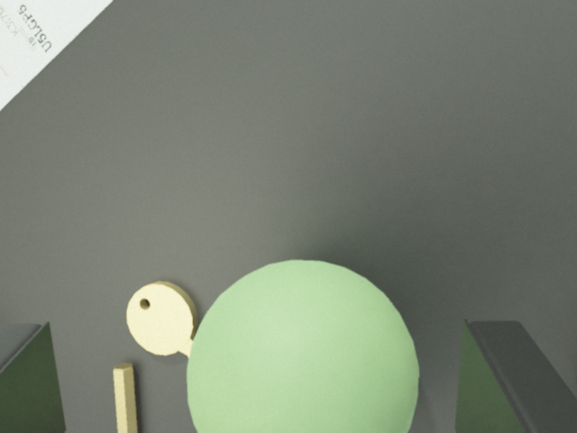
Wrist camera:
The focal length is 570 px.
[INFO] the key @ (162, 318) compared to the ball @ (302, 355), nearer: the ball
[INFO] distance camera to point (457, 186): 15.3 centimeters
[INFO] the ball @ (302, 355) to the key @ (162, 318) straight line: 7.7 centimeters
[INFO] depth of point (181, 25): 17.0 centimeters
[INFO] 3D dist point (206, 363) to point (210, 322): 1.0 centimeters
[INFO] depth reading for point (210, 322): 13.2 centimeters
